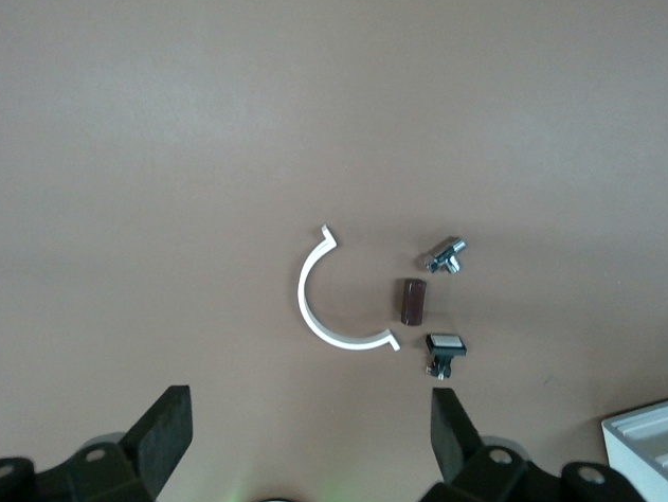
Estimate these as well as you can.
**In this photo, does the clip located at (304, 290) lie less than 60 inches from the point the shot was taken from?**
yes

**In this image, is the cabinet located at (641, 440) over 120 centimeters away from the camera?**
no

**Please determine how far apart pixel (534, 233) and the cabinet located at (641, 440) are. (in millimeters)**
361 millimeters

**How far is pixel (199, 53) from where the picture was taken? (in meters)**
0.505 meters

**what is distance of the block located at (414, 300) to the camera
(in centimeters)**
55.6 centimeters

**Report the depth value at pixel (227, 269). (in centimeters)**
56.3 centimeters

